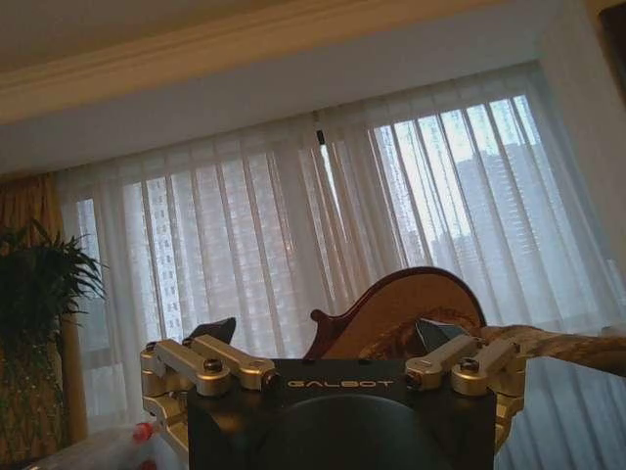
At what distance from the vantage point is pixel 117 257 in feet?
8.979

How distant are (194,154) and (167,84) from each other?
89.5 centimetres

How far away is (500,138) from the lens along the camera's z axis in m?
2.702

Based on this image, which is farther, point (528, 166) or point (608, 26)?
point (528, 166)

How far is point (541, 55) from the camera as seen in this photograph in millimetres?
2217

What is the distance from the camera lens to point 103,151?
8.179 ft

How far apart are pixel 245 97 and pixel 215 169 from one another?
724 mm

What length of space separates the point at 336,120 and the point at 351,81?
0.524 metres

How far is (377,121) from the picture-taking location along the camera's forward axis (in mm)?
2800

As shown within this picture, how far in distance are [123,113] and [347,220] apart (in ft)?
5.023

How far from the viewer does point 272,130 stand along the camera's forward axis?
2.821 meters

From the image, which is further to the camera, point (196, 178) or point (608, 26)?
point (196, 178)

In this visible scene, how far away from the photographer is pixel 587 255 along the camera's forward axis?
2.515m

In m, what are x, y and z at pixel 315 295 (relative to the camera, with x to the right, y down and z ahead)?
(0.040, 0.387, 2.586)

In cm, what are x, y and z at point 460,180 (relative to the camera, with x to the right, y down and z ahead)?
(105.3, -40.0, 266.6)

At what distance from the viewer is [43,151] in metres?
2.327

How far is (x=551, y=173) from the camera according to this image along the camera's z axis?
2629 mm

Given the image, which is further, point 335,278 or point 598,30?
point 335,278

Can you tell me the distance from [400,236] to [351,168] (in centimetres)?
59.6

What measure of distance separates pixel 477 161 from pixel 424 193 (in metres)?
0.446

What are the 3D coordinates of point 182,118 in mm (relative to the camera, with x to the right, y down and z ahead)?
(-772, -722, 2311)
